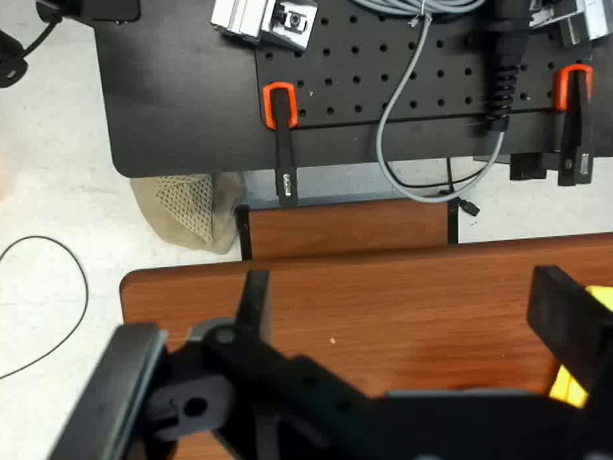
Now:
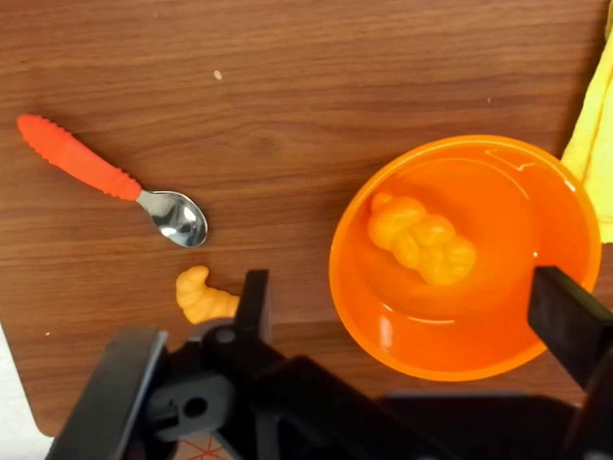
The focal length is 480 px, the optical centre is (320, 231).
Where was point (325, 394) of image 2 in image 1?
on the gripper
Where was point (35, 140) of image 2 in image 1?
hidden
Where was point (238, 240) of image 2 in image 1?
hidden
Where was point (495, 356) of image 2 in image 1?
out of view
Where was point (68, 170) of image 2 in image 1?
hidden
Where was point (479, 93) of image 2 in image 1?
[499, 353]
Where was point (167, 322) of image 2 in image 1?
out of view
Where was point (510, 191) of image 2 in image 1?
hidden
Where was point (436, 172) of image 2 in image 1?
hidden
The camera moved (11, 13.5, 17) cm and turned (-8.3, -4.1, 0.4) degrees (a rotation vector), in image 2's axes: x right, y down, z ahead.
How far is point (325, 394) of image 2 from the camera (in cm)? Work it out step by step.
Same point in image 1: it moves with the camera, so can't triangulate
Depth by eye ≈ 8.7 cm
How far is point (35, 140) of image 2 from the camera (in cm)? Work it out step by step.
Same point in image 1: hidden, so can't triangulate
Depth by eye ≈ 29.5 cm
